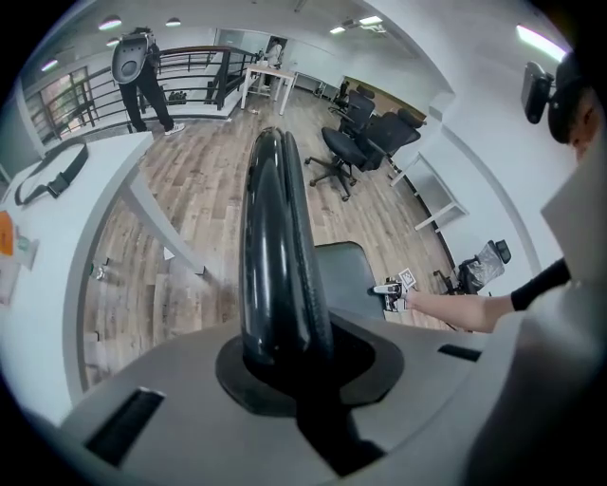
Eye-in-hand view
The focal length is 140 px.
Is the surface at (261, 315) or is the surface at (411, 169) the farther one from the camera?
the surface at (411, 169)

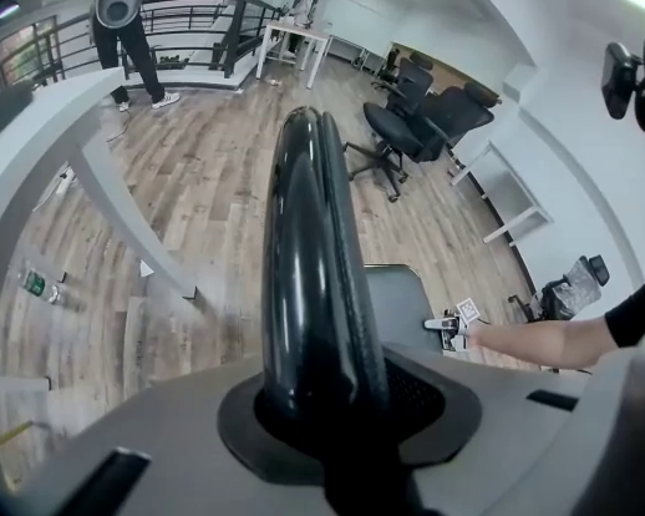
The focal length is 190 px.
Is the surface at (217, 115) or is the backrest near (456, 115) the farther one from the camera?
the surface at (217, 115)

